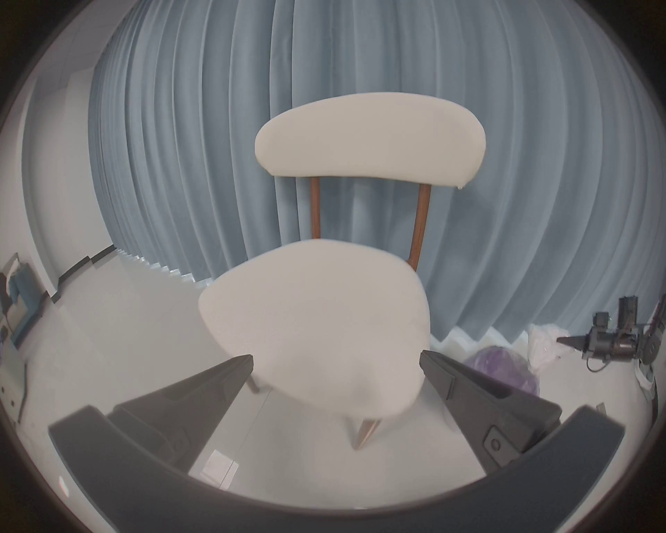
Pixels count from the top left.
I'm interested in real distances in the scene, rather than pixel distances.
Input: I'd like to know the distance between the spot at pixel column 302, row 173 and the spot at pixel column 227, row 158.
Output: 37.3 cm
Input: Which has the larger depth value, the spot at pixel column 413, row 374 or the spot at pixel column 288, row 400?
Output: The spot at pixel column 288, row 400
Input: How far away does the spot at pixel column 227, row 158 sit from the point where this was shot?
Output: 54.2 cm
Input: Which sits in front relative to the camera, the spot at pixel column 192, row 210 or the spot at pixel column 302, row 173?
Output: The spot at pixel column 302, row 173
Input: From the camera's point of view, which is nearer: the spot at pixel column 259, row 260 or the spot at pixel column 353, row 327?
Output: The spot at pixel column 353, row 327
